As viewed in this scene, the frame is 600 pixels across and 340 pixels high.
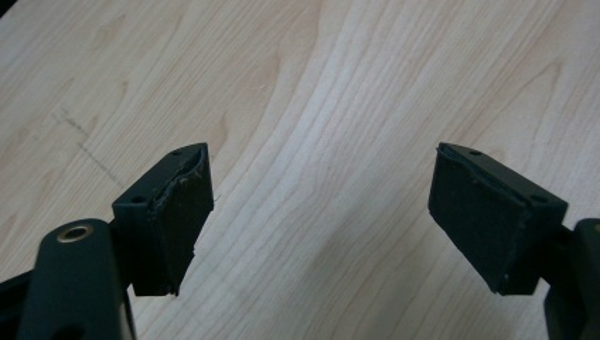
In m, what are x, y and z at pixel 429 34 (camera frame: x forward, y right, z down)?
(0.159, 0.067, -0.070)

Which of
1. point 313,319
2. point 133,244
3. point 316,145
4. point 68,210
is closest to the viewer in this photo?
point 133,244

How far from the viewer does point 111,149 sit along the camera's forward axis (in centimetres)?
20.0

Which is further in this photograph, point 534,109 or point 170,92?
point 170,92

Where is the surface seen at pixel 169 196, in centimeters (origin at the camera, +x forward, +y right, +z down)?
(7.3, -3.1, 0.6)

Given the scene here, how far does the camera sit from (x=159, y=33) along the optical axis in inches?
9.10

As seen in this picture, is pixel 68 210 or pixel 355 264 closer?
pixel 355 264

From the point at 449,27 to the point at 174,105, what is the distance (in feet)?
0.542

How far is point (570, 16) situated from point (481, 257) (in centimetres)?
13.4

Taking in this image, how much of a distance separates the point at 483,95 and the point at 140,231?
146 mm

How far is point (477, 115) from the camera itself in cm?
13.6

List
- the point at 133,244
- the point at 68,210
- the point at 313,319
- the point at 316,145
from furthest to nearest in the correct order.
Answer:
the point at 68,210 → the point at 316,145 → the point at 313,319 → the point at 133,244

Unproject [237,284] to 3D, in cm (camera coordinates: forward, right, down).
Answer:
(14.1, -2.9, 5.2)

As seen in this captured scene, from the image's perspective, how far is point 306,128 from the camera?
160mm

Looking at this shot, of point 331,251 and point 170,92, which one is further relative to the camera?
point 170,92

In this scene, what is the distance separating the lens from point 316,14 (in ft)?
0.617

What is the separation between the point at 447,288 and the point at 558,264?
0.184ft

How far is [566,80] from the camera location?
0.130 m

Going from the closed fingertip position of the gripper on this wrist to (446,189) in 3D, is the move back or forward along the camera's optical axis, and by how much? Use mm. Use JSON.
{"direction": "back", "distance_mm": 17}

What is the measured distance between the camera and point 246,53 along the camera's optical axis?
194 mm

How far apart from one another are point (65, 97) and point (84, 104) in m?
0.026

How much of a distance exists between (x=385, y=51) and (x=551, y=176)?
0.095 metres

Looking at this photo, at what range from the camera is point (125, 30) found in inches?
9.69

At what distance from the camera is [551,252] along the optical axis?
67 millimetres

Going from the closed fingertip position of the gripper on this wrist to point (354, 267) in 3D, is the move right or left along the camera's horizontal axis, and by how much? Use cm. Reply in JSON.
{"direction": "right", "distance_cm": 1.8}

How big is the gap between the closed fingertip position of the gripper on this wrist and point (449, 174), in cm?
4.3

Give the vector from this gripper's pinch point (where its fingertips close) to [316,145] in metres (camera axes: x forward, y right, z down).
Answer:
(0.048, 0.003, -0.008)
